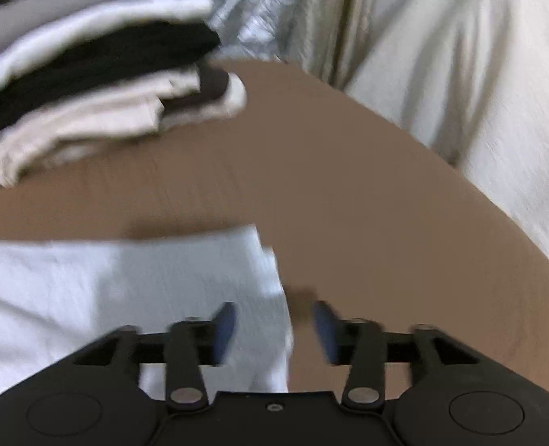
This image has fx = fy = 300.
Point (x=238, y=11) nearer to the lens than point (x=107, y=428)? True or false?
False
How far away does point (x=225, y=33) sit from the point where this was shot (m)?
~0.716 m
the camera and point (x=275, y=25) less than 0.57 m apart? True or false?
False
Depth estimate for point (x=47, y=74), please. In m, please.
~0.176 m
Give the depth of point (x=197, y=416) relative to the camera. In m, please.
~0.049 m
